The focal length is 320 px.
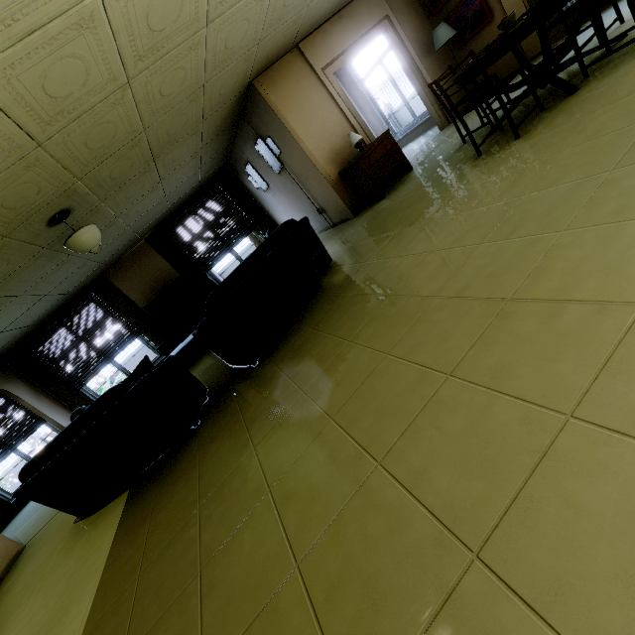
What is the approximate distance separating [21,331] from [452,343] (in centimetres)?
886

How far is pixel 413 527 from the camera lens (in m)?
1.05

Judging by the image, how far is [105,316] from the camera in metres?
8.17

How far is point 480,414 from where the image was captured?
119cm

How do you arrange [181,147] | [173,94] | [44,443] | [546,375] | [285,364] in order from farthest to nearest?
[44,443] > [181,147] > [173,94] > [285,364] > [546,375]

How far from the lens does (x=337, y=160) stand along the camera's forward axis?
5828 mm

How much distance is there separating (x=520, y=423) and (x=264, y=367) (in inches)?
98.8

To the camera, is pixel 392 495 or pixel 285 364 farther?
pixel 285 364

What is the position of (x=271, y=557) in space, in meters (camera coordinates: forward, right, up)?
(1.37, -0.20, -1.03)

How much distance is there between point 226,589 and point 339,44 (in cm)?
741

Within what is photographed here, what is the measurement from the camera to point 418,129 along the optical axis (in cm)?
830

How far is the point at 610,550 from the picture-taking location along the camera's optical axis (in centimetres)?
72

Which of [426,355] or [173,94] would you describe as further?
[173,94]

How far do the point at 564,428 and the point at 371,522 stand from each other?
719mm

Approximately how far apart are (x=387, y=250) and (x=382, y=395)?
2.04 m

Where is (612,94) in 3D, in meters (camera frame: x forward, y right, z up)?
(2.41, 2.24, 1.69)

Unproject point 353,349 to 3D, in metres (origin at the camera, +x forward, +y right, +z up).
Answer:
(2.23, 0.25, -0.23)

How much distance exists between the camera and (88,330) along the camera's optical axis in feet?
26.5

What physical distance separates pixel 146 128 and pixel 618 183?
15.3ft

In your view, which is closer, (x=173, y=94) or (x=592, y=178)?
(x=592, y=178)

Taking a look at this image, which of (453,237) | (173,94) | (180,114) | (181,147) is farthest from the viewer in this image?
(181,147)

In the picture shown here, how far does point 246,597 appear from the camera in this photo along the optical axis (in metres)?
1.30

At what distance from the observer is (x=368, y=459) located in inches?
55.0
